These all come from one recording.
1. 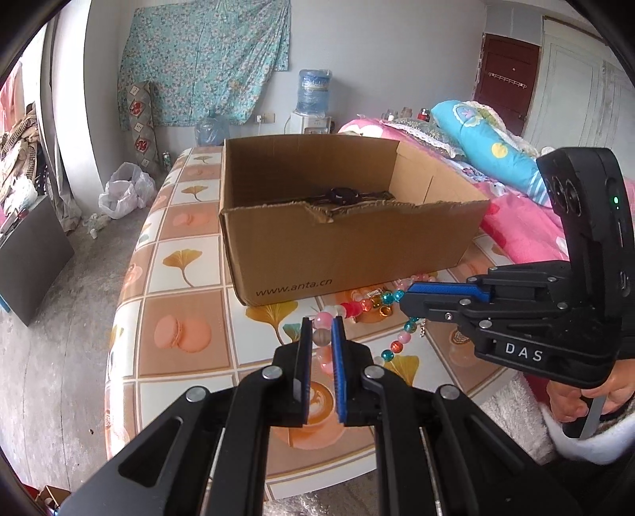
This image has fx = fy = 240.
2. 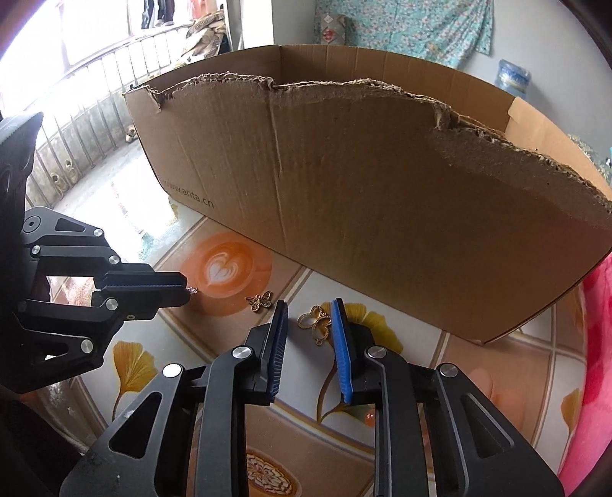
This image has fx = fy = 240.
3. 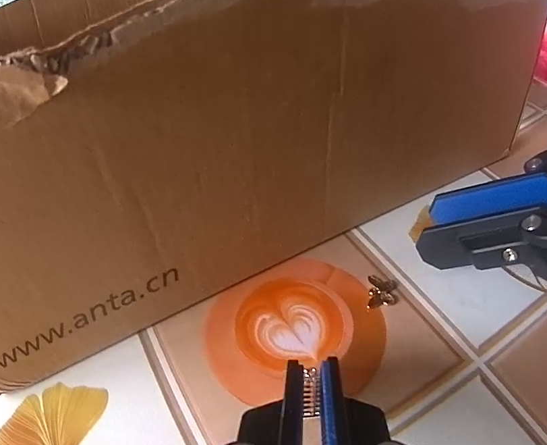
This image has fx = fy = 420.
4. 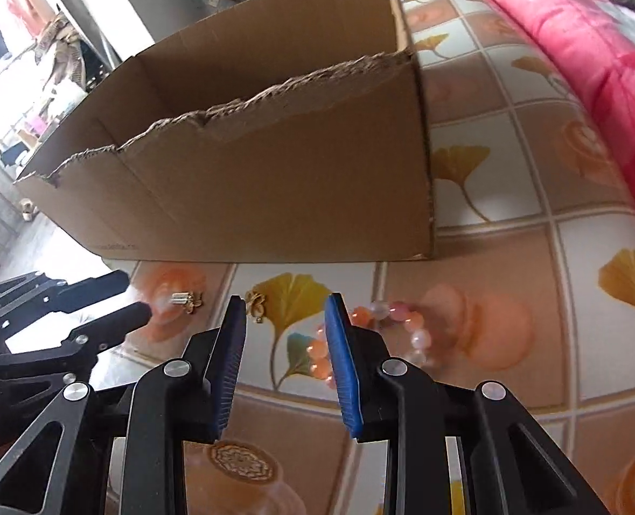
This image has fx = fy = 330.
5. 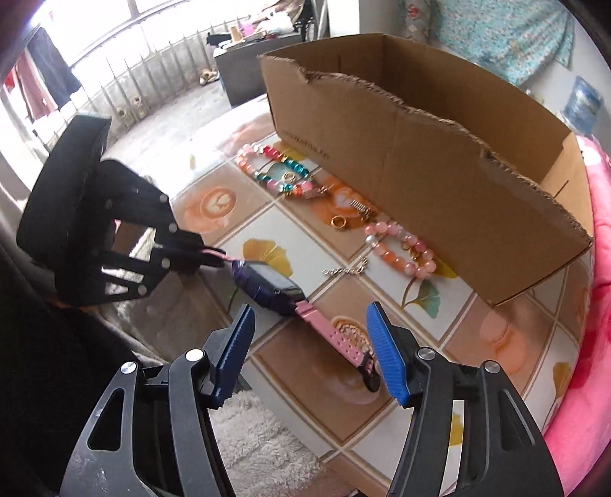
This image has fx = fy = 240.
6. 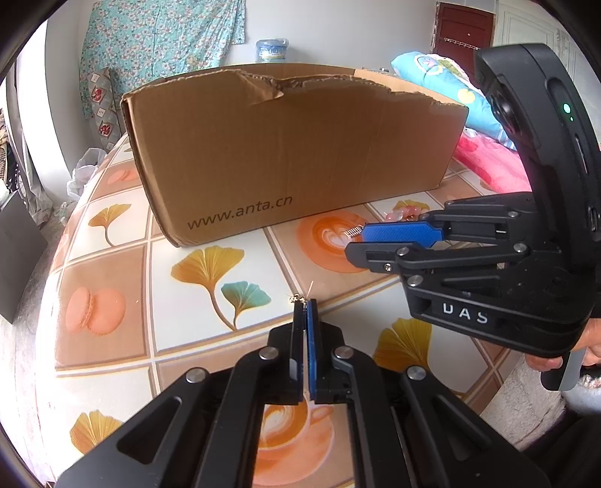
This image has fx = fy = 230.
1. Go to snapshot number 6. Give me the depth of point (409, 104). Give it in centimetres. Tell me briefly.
It's roughly 13.6 centimeters from the lens.
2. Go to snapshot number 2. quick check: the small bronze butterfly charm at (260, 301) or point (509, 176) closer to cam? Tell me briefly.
That would be point (509, 176).
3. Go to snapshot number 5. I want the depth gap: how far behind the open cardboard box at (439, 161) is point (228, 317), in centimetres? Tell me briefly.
5.2 centimeters.
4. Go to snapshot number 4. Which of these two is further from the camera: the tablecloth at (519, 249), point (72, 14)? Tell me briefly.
Point (72, 14), by depth.
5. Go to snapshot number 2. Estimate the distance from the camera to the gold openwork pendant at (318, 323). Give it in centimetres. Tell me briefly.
Depth: 12.7 centimeters.
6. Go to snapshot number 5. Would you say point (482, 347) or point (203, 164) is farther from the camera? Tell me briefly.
Point (203, 164) sits farther back.
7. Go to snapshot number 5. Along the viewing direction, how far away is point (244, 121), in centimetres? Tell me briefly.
I'd say 30.5 centimeters.
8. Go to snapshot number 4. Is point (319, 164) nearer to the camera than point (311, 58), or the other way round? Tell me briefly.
Going with point (319, 164).
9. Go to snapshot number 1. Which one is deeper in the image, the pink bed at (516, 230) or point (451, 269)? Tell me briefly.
I'd go with the pink bed at (516, 230).
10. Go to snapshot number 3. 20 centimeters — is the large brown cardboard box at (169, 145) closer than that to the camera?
Yes
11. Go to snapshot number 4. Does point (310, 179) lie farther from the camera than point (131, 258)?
No
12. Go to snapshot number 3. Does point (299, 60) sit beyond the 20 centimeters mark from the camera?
No
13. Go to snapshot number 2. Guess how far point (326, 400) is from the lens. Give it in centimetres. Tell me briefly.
Close to 10.1 centimeters.
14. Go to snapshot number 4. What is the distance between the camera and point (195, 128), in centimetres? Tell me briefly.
Close to 11.4 centimeters.
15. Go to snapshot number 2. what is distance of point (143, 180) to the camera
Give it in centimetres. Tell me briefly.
22.0 centimeters, roughly.
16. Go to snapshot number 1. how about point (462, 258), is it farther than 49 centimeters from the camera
No
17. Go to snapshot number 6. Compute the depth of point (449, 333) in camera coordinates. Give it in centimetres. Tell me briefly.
Close to 12.4 centimeters.
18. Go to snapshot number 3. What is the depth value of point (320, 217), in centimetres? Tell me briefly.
About 16.5 centimeters from the camera.
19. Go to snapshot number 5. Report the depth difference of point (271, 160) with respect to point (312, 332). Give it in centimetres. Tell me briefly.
Estimated 9.0 centimeters.
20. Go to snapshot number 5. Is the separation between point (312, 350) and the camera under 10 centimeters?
No
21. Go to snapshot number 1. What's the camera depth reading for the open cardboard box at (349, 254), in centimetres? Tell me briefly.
It's about 22.8 centimeters away.
